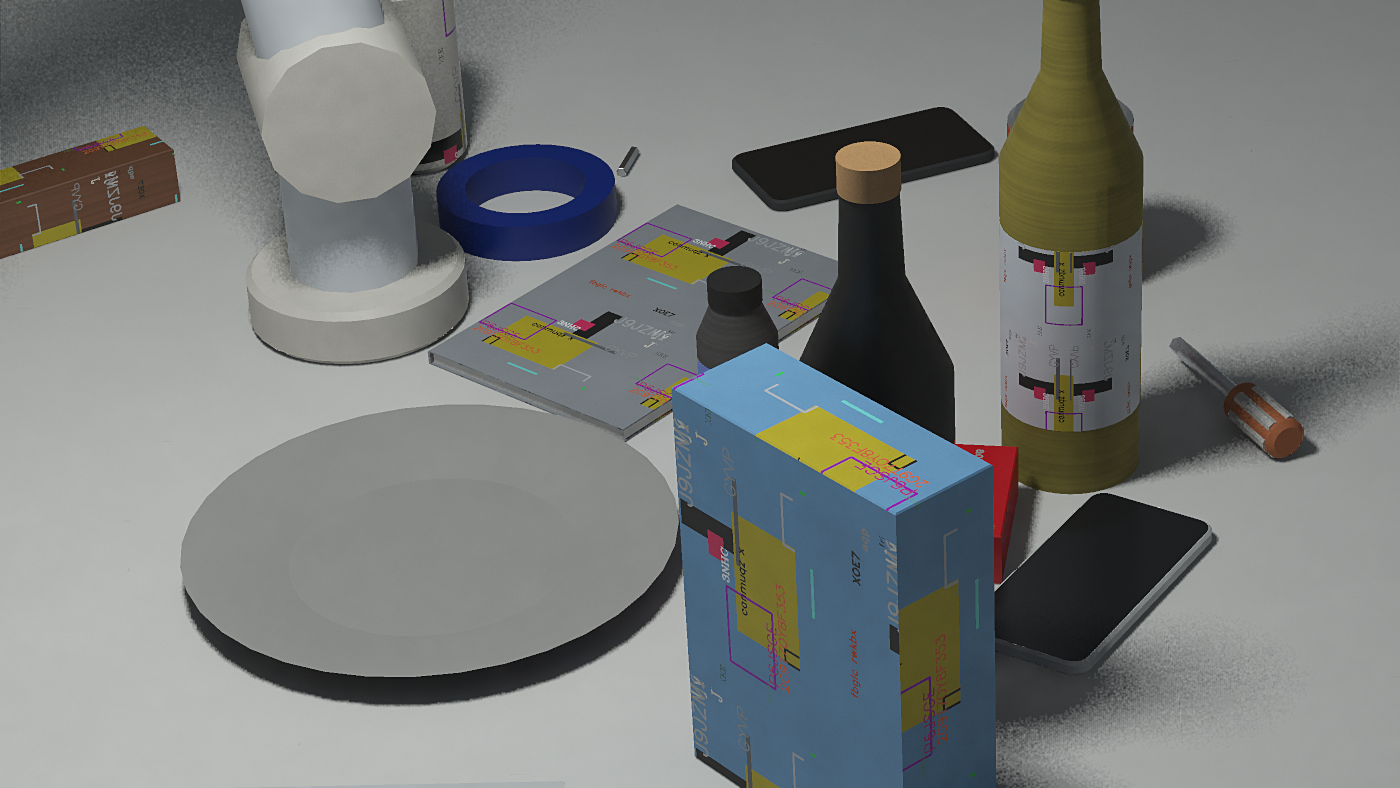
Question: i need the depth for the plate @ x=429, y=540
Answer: The depth at the plate @ x=429, y=540 is 195 cm.

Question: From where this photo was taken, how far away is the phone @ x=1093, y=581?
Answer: The distance between the lens and the phone @ x=1093, y=581 is 187 cm.

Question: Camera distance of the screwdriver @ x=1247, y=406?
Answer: The screwdriver @ x=1247, y=406 has a depth from the camera of 199 cm.

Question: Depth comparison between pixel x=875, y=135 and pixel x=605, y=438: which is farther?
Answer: Of the pair pixel x=875, y=135 and pixel x=605, y=438, the one farther out is pixel x=875, y=135.

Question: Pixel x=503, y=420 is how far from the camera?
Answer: The camera sees pixel x=503, y=420 at a depth of 203 cm.

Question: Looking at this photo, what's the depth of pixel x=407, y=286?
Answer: Along the camera's viewing axis, pixel x=407, y=286 is 213 cm out.

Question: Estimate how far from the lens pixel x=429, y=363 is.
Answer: In this image, the depth of pixel x=429, y=363 is roughly 212 cm.

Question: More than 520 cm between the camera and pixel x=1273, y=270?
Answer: No

